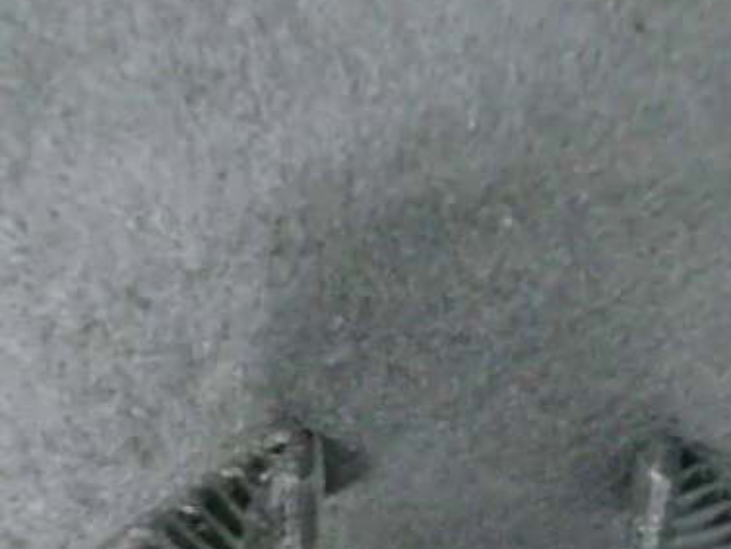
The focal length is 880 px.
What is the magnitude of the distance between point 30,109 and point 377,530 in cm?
8.9

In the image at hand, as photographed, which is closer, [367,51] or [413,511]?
[367,51]

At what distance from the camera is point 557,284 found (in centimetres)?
13.8

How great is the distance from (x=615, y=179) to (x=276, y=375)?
60 mm

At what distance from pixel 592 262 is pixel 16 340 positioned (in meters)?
0.089

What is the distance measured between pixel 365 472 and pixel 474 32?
73 mm

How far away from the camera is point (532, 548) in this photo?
0.158 meters

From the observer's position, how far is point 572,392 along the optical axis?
14.5 centimetres

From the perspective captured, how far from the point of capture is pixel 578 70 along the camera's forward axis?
0.410 feet

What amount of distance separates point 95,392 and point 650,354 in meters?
0.089

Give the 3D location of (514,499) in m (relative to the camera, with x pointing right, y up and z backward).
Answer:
(0.026, -0.040, -0.153)

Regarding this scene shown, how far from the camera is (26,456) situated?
141 millimetres

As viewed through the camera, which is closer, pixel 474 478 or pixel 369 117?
pixel 369 117

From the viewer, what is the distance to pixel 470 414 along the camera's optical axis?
0.478ft

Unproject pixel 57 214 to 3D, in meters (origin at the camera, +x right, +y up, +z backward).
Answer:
(-0.044, 0.008, -0.126)

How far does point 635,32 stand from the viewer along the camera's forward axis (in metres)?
0.123

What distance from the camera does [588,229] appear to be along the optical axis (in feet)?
0.441

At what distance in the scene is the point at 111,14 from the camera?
0.383ft

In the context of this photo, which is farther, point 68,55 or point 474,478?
point 474,478

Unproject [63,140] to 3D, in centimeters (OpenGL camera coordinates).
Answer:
(-4.1, 1.8, -12.2)

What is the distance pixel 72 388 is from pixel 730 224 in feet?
0.343
